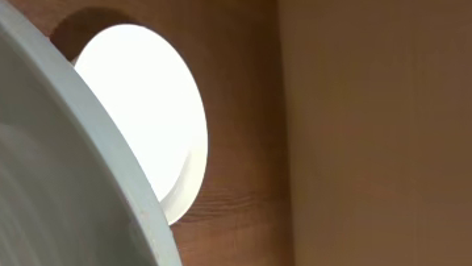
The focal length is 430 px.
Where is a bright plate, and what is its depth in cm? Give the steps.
Position in the image: (146, 103)
Edges: (107, 28), (202, 185)
Size in pixels = √((202 - 107)² + (185 - 28)²) = 184 px
Physical size ≈ 18.2 cm
Distance from the camera = focal length · physical size / size in pixels = 430 · 18.2 / 184 = 42.5 cm
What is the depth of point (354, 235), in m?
0.64
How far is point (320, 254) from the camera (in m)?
0.67
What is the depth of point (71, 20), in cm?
35.5
